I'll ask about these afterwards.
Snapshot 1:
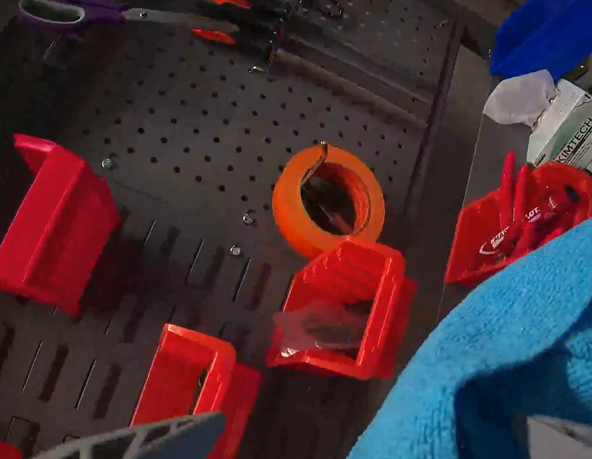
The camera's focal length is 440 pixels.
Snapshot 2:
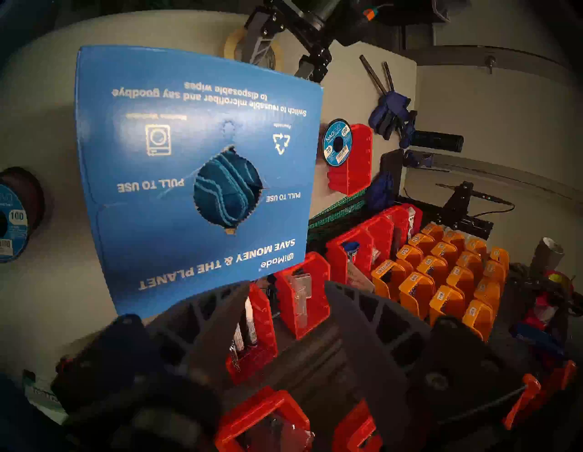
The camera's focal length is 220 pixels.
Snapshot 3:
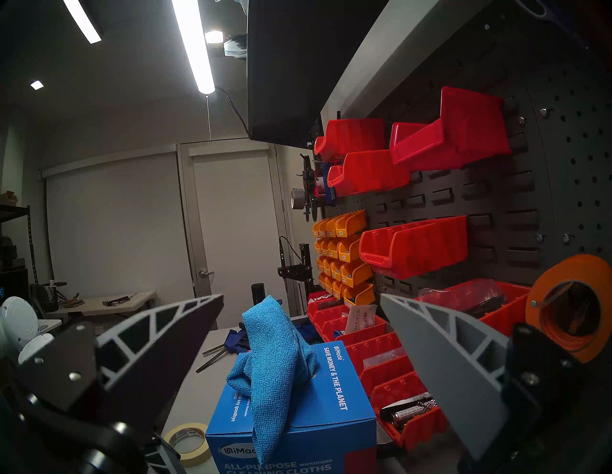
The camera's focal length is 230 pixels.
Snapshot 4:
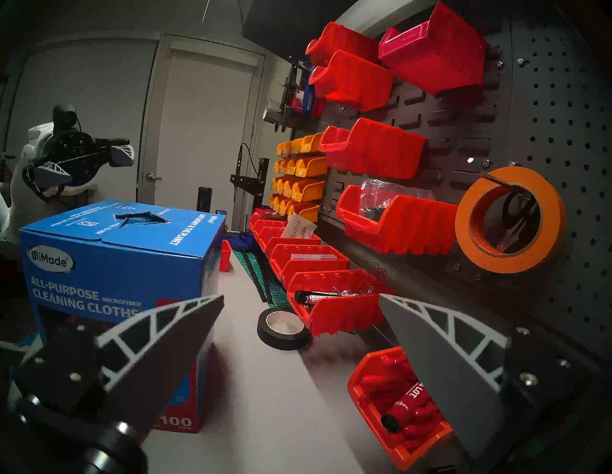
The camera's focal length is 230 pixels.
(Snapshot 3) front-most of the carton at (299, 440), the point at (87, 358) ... the point at (87, 358)
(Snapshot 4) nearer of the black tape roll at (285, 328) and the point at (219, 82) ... the black tape roll at (285, 328)
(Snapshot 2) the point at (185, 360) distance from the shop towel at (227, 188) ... 0.14 m
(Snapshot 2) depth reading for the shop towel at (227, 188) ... 0.18 m
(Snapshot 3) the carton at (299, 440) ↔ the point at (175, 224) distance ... 2.65 m
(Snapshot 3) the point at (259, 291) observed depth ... 1.08 m
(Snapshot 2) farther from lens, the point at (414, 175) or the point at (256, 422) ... the point at (414, 175)
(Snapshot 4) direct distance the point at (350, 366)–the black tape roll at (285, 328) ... 0.14 m
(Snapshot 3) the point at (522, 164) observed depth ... 0.25 m
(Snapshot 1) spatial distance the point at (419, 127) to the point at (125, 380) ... 0.46 m
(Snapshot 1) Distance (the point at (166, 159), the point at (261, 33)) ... 0.19 m
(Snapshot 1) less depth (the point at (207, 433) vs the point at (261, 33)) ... the point at (207, 433)
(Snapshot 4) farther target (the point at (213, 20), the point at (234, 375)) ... the point at (213, 20)
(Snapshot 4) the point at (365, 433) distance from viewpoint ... 0.28 m
